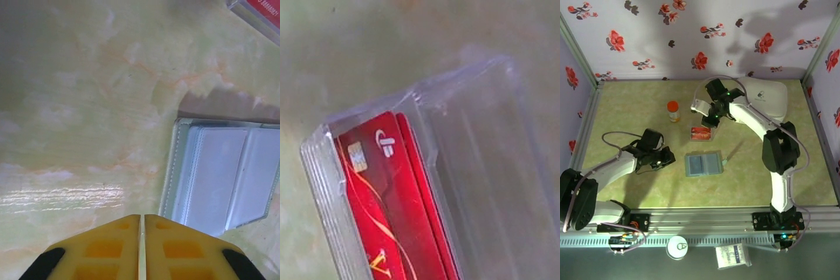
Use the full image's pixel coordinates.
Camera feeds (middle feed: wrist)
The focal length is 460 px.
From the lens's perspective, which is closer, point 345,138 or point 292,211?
point 345,138

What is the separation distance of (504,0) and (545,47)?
0.029 meters

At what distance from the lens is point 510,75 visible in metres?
0.215

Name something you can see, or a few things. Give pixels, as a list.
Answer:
- clear tray [517,230]

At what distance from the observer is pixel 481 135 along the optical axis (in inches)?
8.33

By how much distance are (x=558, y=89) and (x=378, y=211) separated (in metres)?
0.105

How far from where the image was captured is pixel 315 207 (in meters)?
0.204

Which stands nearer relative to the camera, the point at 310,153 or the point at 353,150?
the point at 353,150

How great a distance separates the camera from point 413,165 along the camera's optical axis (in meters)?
0.159

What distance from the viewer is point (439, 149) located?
0.685 ft

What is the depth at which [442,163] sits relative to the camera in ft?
0.684

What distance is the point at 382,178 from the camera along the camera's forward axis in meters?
0.169

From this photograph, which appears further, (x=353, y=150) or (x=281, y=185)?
(x=281, y=185)

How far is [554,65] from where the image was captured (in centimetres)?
21.7

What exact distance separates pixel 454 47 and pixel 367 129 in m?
0.069

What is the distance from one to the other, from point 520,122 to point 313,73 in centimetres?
9.8

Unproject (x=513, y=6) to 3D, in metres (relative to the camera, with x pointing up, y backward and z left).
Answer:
(0.063, -0.219, -0.044)

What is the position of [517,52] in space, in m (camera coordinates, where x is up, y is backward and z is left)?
(0.041, -0.217, -0.046)
